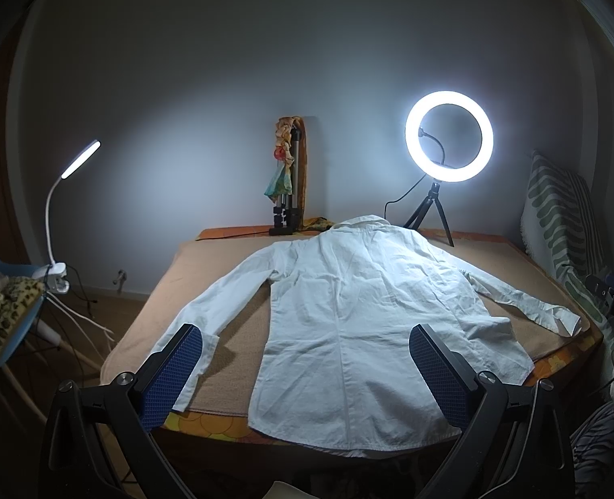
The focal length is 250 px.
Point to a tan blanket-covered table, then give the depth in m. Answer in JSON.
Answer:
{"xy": [246, 333], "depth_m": 0.386}

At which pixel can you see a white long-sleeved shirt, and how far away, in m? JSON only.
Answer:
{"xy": [363, 308], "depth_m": 0.432}

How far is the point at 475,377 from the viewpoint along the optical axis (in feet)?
0.211

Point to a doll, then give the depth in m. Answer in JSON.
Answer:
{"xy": [289, 180], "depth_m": 0.665}

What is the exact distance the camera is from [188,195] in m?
0.735

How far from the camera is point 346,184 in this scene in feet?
2.422

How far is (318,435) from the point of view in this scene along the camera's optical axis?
231 mm

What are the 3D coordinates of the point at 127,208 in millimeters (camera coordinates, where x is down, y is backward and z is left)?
(-156, -741, 670)

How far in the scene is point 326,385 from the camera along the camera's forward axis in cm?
29.5

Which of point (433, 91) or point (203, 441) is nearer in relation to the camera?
point (203, 441)

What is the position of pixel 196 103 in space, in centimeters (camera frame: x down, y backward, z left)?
(-44.1, -59.8, 33.1)

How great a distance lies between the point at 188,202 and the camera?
29.31 inches

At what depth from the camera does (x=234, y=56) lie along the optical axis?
1.760 ft

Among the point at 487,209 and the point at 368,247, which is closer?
the point at 368,247

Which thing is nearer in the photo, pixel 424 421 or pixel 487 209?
pixel 424 421

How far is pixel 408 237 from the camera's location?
2.175ft

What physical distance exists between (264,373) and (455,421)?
297 mm

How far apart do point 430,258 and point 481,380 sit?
0.598 metres

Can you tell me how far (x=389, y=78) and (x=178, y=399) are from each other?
883mm

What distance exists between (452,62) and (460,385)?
896mm

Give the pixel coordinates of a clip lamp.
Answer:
(81, 159)
